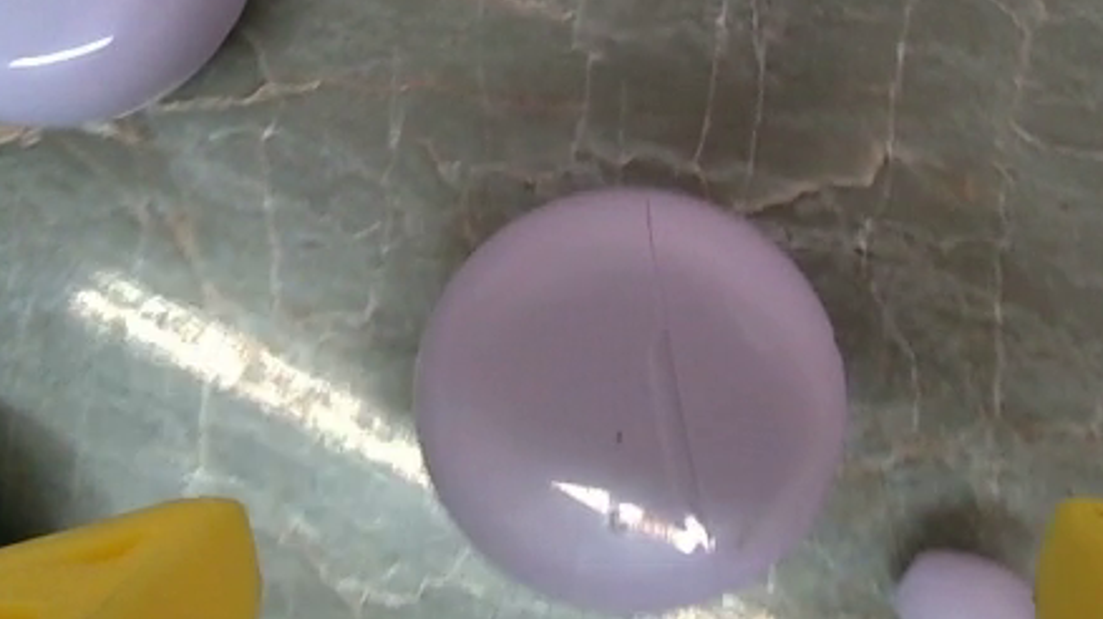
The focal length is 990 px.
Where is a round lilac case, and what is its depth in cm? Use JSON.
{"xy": [628, 393], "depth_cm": 10.6}
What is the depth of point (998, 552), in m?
0.126
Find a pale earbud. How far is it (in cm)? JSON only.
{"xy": [965, 607], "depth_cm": 11.8}
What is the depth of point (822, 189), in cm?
12.1
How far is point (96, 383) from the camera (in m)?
0.131
